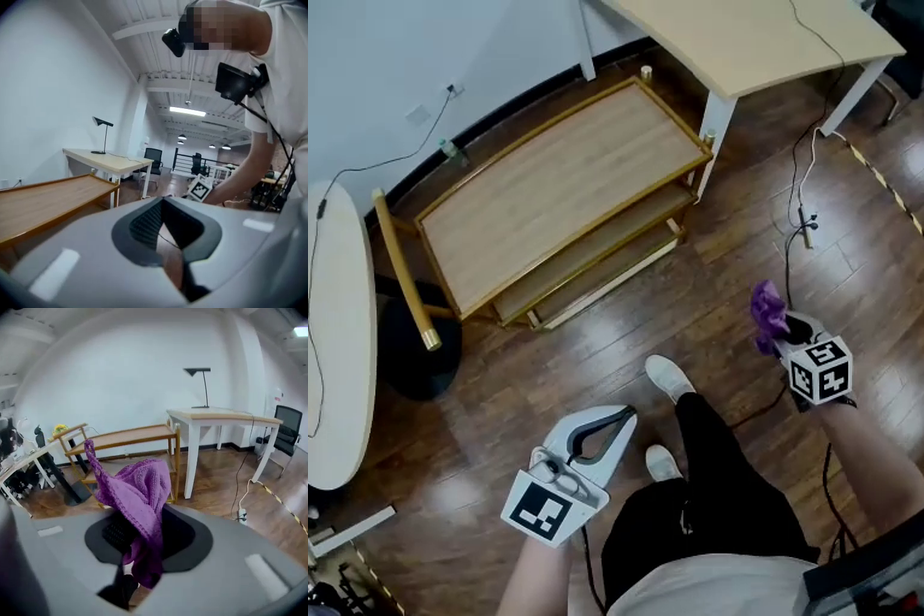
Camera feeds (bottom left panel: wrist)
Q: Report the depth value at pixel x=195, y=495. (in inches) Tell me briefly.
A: Relative to the camera, pixel x=195, y=495 sits at a depth of 33 inches.
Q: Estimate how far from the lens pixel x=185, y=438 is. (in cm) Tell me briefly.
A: Seen from the camera, pixel x=185, y=438 lies at a depth of 137 centimeters.
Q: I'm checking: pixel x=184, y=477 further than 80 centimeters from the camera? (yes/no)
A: Yes
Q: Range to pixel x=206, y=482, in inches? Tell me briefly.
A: Along the camera's viewing axis, pixel x=206, y=482 is 36 inches out.
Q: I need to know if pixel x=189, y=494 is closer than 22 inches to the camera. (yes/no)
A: No
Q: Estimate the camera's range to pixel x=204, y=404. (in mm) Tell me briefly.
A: The estimated depth of pixel x=204, y=404 from the camera is 1076 millimeters.
